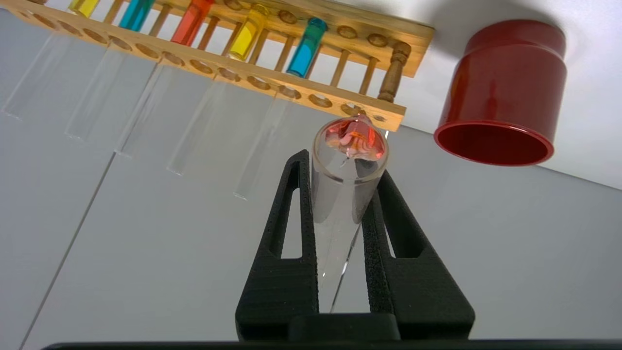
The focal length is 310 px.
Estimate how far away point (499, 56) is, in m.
0.22
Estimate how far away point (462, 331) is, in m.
0.07
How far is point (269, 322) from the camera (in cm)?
6.7
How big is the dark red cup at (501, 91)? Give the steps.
True size: about 11.4 cm
Edges: (490, 164), (514, 19)
Apparent size = sqrt((514 - 490)^2 + (164 - 19)^2) = 147 px
